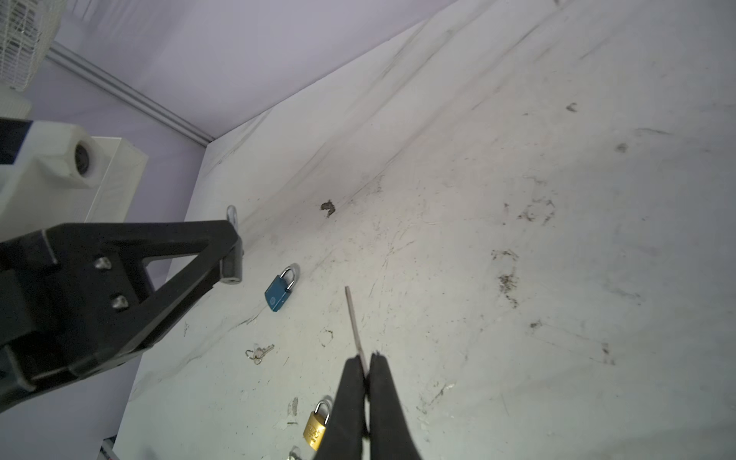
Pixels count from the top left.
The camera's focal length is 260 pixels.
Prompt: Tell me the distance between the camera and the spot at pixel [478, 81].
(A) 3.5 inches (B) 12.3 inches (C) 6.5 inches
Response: (B) 12.3 inches

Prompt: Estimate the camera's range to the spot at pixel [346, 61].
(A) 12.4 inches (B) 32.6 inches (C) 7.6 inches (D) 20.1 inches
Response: (D) 20.1 inches

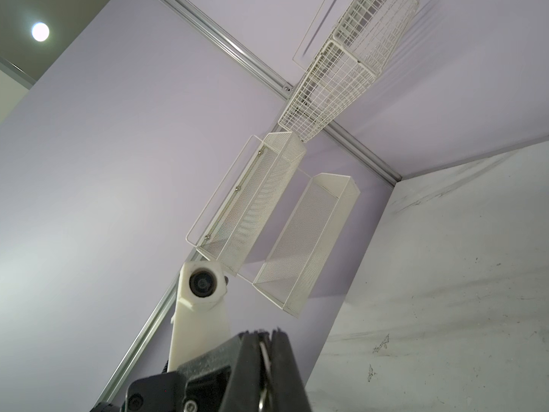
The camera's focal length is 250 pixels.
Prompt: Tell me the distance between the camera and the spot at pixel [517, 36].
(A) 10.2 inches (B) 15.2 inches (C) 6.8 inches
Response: (B) 15.2 inches

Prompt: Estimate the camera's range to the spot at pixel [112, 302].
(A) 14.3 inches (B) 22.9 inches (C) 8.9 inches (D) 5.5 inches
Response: (B) 22.9 inches

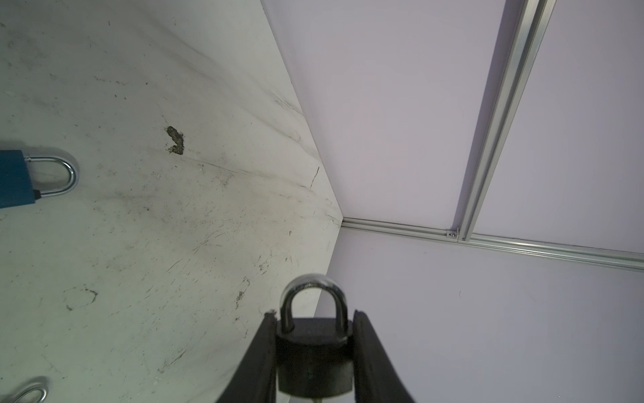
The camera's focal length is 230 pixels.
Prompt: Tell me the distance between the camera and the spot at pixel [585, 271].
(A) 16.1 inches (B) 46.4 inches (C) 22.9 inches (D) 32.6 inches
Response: (C) 22.9 inches

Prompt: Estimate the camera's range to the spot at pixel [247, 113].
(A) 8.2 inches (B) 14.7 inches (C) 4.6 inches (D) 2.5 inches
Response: (B) 14.7 inches

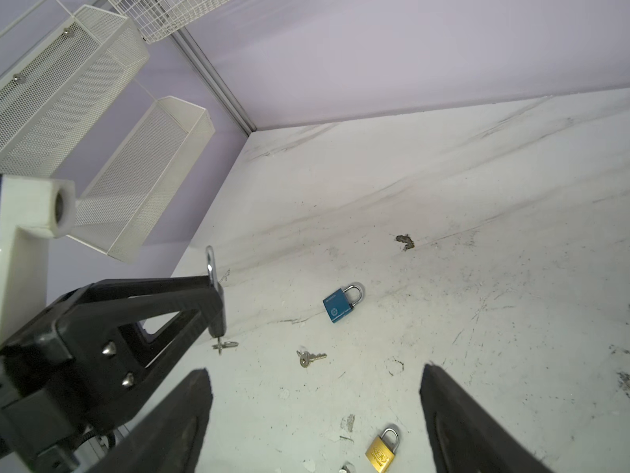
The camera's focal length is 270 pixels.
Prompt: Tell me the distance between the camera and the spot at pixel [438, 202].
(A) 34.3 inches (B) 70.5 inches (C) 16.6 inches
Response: (C) 16.6 inches

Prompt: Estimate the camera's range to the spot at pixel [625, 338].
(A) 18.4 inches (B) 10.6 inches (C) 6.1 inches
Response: (B) 10.6 inches

